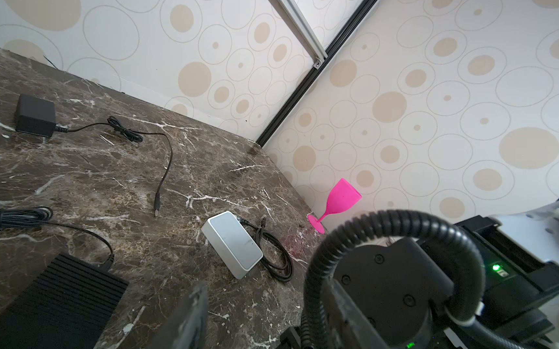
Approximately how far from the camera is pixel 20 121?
24.9 cm

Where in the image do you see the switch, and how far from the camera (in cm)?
(233, 243), 36.3 cm

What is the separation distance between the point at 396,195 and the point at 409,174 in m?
0.075

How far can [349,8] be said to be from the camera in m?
0.828

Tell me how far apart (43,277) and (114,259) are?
7.0 centimetres

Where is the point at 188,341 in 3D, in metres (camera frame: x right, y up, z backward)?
(-0.031, -0.052, -0.072)

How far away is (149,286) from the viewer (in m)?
0.248

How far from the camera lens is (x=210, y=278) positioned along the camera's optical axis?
12.35 inches

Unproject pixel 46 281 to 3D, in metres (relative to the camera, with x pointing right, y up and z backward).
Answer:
(-0.197, -0.085, -0.172)

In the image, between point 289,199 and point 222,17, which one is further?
point 289,199

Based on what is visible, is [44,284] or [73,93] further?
[73,93]

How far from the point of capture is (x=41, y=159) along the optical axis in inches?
9.99

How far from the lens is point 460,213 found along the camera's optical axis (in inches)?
26.75

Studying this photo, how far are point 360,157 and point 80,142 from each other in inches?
31.25

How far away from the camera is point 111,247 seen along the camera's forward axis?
23.2 centimetres

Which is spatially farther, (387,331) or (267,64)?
(267,64)

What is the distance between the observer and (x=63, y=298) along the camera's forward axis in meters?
0.173

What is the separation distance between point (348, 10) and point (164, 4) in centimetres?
67.4
